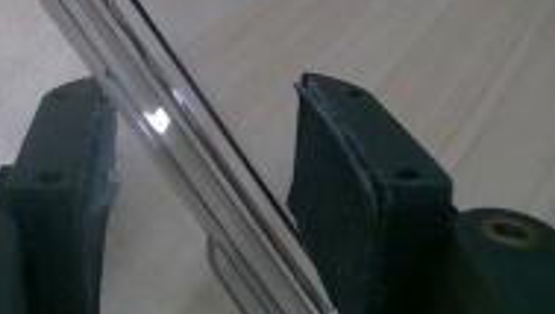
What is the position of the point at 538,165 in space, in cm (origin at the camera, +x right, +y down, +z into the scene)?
(6.5, 0.1, 18.2)

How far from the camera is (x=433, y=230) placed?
8.1cm

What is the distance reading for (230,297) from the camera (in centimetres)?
12.4

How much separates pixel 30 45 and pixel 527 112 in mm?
131

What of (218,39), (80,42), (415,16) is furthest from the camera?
(415,16)

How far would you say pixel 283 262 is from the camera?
122 mm

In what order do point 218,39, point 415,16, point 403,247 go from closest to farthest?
point 403,247, point 218,39, point 415,16

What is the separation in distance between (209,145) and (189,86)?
0.02 metres

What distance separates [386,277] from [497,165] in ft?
0.34

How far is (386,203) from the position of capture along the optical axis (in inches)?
3.10

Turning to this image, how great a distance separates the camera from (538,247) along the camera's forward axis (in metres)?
0.07

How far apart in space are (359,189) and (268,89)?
7.6 cm

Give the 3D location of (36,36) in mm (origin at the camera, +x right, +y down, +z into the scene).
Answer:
(-53, -26, 133)

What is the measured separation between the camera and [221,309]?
0.13 metres

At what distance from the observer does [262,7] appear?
0.16m

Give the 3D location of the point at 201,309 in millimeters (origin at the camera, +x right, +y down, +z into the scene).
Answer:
(-16, 31, 132)

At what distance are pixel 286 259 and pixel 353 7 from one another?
3.17 inches

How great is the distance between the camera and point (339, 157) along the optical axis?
88 mm

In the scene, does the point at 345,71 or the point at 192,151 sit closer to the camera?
the point at 192,151

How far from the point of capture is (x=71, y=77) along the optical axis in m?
0.13

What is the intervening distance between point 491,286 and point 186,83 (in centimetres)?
8.7

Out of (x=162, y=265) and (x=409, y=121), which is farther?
(x=409, y=121)

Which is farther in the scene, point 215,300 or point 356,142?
point 215,300
